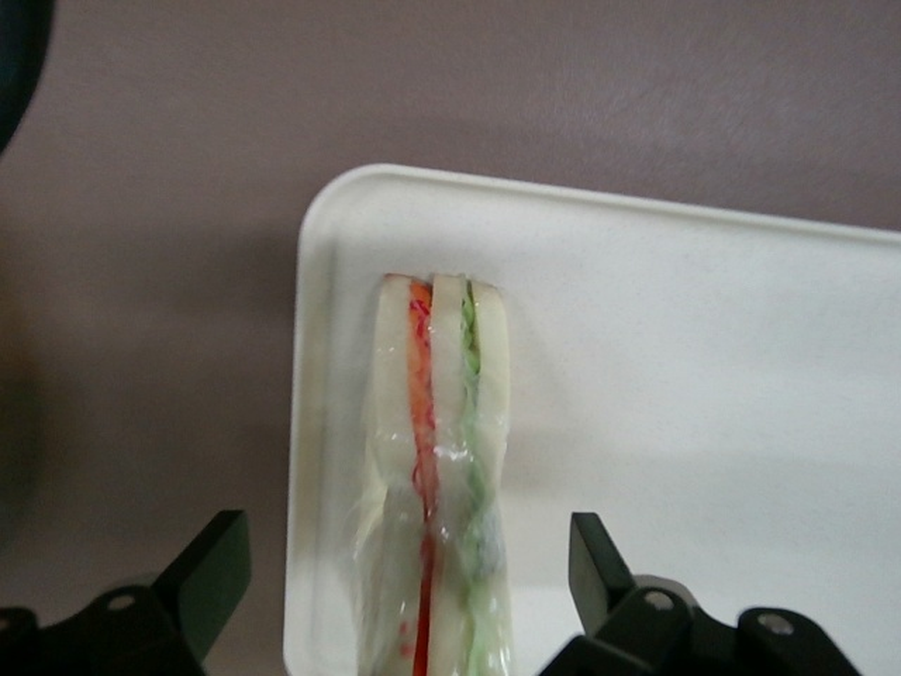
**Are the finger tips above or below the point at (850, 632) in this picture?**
above

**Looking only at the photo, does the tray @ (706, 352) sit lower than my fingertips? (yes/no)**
no

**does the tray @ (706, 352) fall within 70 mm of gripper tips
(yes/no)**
no

